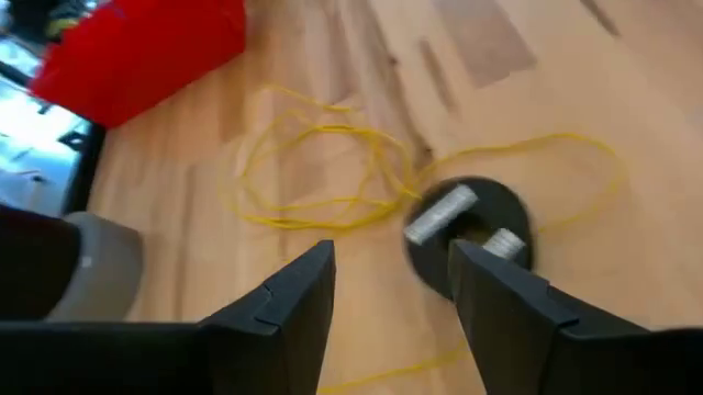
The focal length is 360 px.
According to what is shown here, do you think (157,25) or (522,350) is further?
(157,25)

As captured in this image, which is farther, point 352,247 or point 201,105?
point 201,105

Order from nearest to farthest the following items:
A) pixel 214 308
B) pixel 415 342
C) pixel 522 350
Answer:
pixel 522 350 < pixel 415 342 < pixel 214 308

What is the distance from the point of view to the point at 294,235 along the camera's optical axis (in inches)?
11.56

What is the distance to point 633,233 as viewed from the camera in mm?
189

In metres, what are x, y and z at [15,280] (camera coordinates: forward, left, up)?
(0.293, 0.282, -0.066)

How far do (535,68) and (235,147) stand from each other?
291 mm

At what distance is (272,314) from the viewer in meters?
0.06

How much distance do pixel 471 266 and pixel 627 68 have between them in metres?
0.23

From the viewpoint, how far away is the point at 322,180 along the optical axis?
0.30 metres

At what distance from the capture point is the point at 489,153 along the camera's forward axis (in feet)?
0.81

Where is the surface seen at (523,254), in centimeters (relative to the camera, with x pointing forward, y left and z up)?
(19.3, -9.2, -2.9)

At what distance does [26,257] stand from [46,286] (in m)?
0.03

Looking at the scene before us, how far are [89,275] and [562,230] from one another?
384 mm

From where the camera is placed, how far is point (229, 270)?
311 millimetres

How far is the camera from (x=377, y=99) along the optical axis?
314 millimetres

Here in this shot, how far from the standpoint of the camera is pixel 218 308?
0.979 feet

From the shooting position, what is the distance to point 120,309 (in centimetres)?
34.4

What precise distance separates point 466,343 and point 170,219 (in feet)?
1.06

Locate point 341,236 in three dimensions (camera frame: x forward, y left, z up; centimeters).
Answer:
(27.2, 1.1, -2.7)

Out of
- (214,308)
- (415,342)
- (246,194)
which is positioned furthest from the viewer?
(246,194)

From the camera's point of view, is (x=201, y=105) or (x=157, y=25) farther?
(x=201, y=105)

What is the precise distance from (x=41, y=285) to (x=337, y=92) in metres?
0.32
